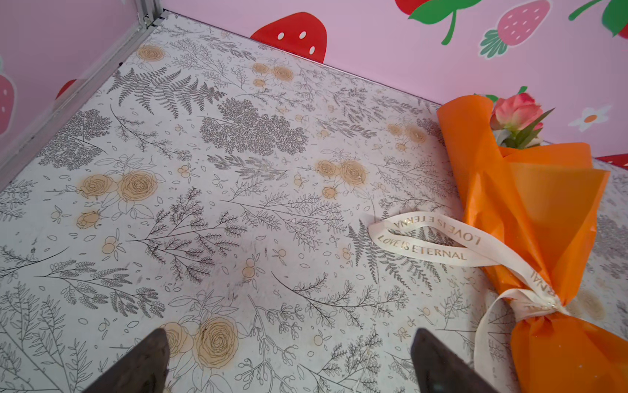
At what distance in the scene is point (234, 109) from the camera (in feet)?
1.21

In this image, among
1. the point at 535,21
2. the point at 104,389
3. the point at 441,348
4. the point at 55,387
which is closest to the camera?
the point at 104,389

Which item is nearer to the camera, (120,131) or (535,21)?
(120,131)

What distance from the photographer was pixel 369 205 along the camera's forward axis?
35.0cm

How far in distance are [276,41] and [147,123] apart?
320 millimetres

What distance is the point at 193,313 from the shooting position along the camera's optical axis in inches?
8.71

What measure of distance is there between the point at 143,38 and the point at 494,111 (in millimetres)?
564

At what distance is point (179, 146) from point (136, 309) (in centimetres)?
18.4

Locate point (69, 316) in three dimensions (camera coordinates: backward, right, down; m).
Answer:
(-0.191, -0.210, 0.096)

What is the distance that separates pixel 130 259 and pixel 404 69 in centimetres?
56.5

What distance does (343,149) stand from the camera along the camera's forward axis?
0.39 m

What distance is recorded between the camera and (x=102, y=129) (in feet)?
0.94

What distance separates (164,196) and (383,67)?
1.577 ft

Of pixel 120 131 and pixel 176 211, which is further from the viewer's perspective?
pixel 120 131

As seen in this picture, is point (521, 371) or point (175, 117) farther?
point (175, 117)

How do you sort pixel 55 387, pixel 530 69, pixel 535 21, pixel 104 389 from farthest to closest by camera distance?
1. pixel 530 69
2. pixel 535 21
3. pixel 55 387
4. pixel 104 389

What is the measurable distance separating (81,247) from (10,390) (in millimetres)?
107

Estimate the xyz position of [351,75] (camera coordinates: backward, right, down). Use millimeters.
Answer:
(-509, 71, -227)

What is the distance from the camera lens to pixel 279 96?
1.356 feet

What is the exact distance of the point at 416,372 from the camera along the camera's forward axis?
94mm

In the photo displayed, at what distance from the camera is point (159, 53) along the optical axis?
383 millimetres

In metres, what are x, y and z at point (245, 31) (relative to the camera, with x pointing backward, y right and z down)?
(-0.497, -0.143, -0.313)

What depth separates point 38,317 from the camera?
18.4cm
